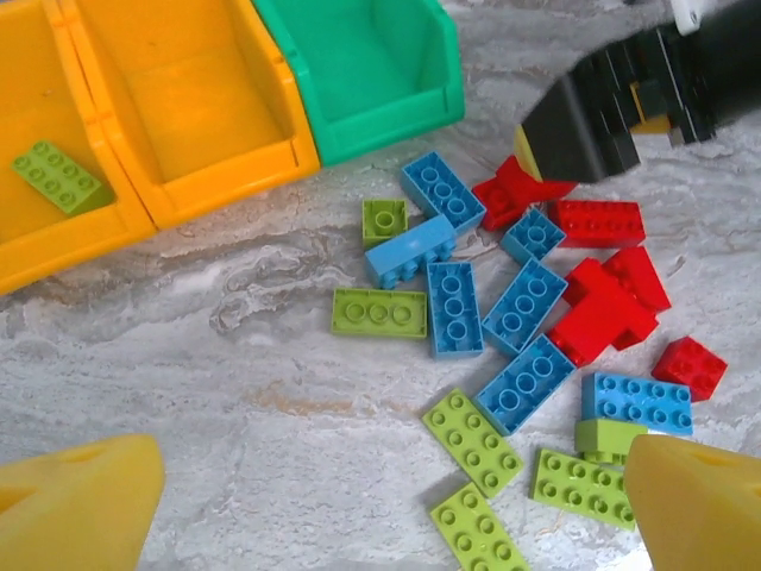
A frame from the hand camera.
<question>Is moving left what the long lime green brick at (585, 488) must do to come in line with the stationary gripper?
A) No
B) Yes</question>
<answer>B</answer>
<question>So the gripper's too far from the long lime green brick at (585, 488) — which way should it move in the image, up or down?
A) up
B) down</question>
<answer>B</answer>
<question>Is the long lime green brick at (585, 488) down or up from the blue brick at (519, 312), going by the image?
A) up
B) down</question>
<answer>B</answer>
<question>Which direction, right or left, takes the gripper farther from the lime green lego at (482, 452)?
A) left
B) right</question>
<answer>A</answer>
<question>Would the gripper be moving toward the blue brick at (519, 312) if it traveled left?
A) No
B) Yes</question>
<answer>A</answer>
